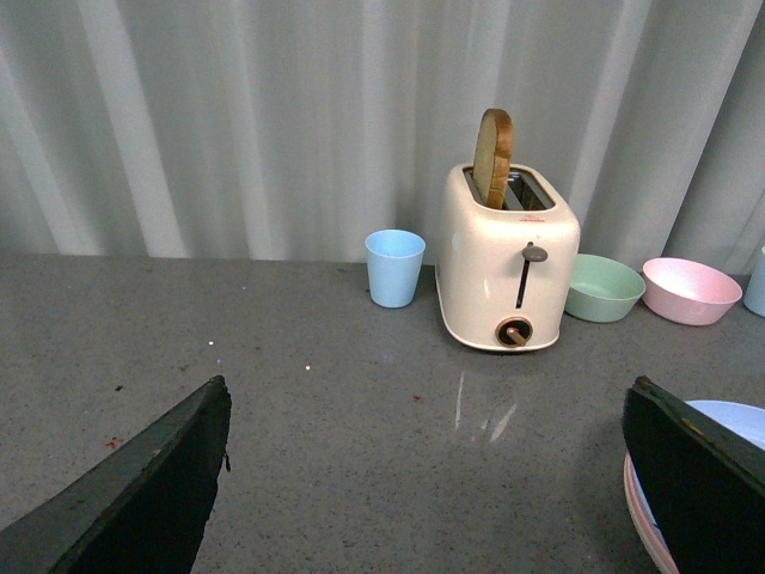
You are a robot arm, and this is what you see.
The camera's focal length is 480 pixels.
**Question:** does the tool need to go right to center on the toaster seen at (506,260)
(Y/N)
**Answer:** Y

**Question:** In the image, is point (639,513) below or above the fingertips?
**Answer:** below

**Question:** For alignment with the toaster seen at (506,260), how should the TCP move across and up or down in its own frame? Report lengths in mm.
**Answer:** right 117 millimeters, then down 142 millimeters

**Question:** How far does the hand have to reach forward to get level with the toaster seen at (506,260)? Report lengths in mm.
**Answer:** roughly 357 millimeters

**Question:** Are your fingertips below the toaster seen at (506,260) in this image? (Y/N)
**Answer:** Y

